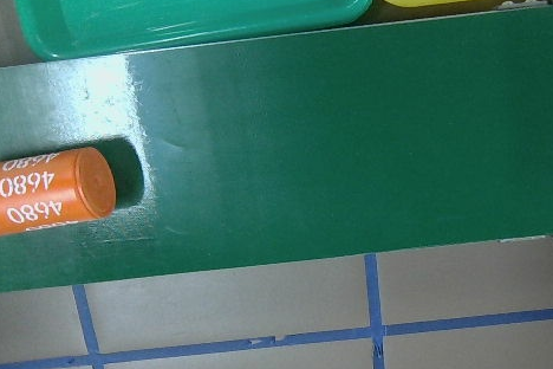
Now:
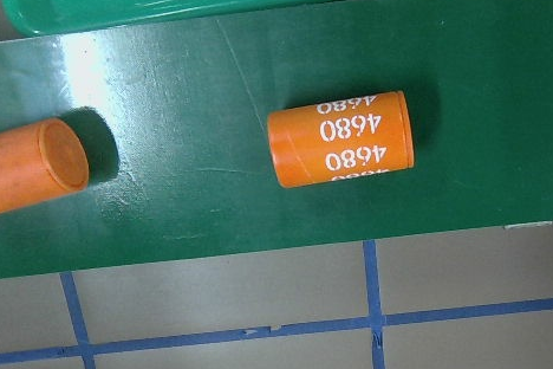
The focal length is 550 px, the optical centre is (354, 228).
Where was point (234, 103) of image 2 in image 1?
[243, 124]
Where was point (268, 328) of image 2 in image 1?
[273, 338]
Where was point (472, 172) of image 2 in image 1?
[468, 189]
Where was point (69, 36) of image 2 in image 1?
[86, 60]
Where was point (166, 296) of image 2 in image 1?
[174, 307]
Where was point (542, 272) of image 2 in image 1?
[538, 284]
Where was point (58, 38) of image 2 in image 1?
[76, 63]
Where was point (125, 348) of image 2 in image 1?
[134, 357]
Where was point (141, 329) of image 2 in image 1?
[150, 339]
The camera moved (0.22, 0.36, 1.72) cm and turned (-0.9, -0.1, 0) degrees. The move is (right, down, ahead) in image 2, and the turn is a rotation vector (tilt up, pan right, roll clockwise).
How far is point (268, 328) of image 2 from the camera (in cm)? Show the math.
Same point in image 1: (273, 338)
Lens distortion: small
With the camera's turn undone = (273, 338) rotated by (0.9, 0.1, 0) degrees = (274, 329)
Parallax in x = 274 - 268 = 6 px, too small to triangulate
Depth by eye ≈ 46.0 cm
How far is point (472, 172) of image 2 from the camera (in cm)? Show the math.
Same point in image 1: (468, 189)
Lens distortion: small
With the camera's turn undone = (468, 189) rotated by (0.9, 0.1, 0) degrees = (469, 180)
Parallax in y = 180 - 172 = 8 px, too small to triangulate
Depth by eye ≈ 35.5 cm
